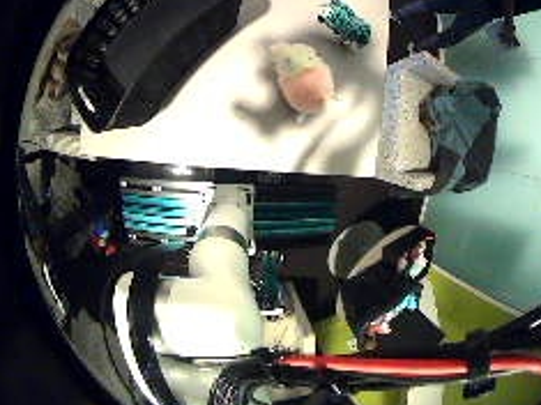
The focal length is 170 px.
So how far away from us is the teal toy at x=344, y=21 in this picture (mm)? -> 224
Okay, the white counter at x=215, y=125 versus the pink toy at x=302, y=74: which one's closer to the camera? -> pink toy
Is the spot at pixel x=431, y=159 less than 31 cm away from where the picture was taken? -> No.
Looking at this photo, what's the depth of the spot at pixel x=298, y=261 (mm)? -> 1372
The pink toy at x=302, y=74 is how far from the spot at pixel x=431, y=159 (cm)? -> 113.3
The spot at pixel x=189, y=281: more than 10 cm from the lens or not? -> Yes.
